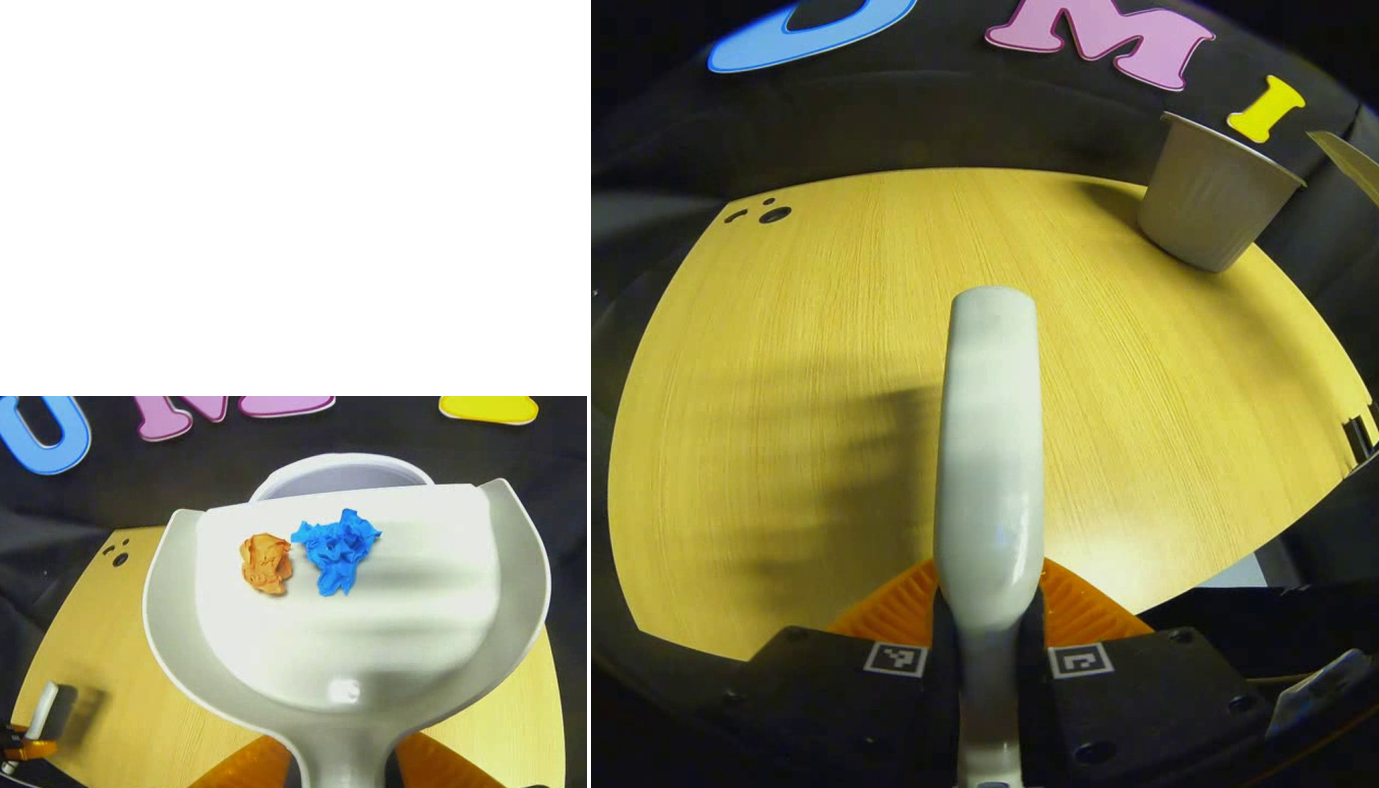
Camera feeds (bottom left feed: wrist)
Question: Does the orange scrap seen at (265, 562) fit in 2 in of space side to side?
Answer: yes

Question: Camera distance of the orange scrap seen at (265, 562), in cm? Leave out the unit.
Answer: 16.5

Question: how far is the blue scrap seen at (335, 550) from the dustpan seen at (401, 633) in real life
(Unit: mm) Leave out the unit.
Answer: 59

